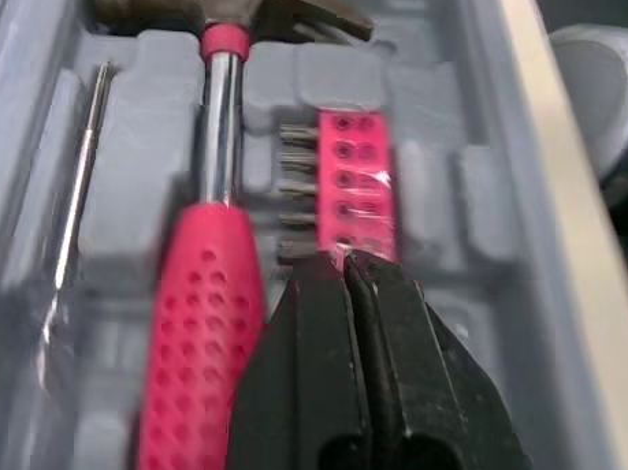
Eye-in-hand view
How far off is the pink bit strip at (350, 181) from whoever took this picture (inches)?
It's about 4.6in away.
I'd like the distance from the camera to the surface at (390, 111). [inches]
It's about 5.2in away.
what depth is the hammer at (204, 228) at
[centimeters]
10.7cm, roughly.
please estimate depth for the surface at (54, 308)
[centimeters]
That's 10.1cm.
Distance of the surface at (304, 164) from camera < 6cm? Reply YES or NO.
NO
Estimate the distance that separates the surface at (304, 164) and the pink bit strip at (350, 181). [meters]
It's about 0.012m.
